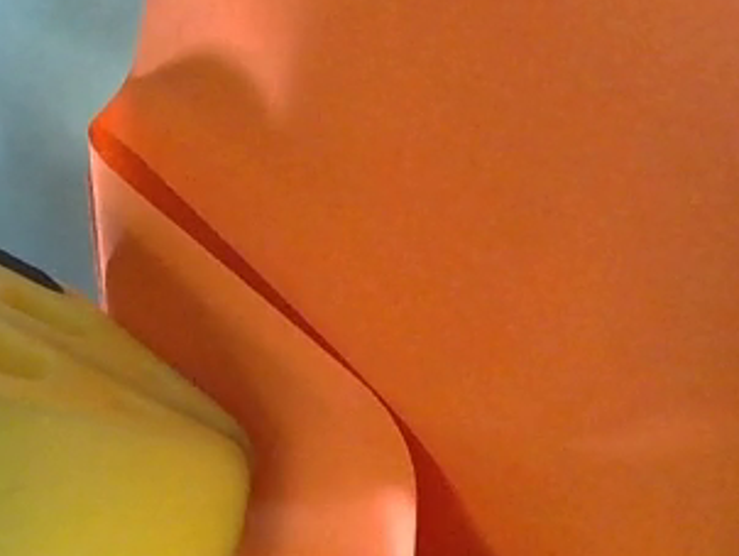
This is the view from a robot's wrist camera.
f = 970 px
Question: Give me the range from the camera to the sheet at (644, 99). Use cm. Tell me briefly.
Answer: Depth: 8.2 centimeters.

Question: From the camera, how far is pixel (57, 189) (cm)? Tell me briefly.
Answer: Pixel (57, 189) sits about 13.9 centimeters away.

Question: Is pixel (216, 368) less than 5 centimeters out from the lens? Answer yes or no.
Answer: no

Question: Is it more than 20 centimeters from the camera to pixel (671, 287)? Answer yes or no.
Answer: no

Question: how far between the sheet at (644, 99) and pixel (515, 540)
Use cm. Tell me briefly.
Answer: About 4.2 centimeters apart.

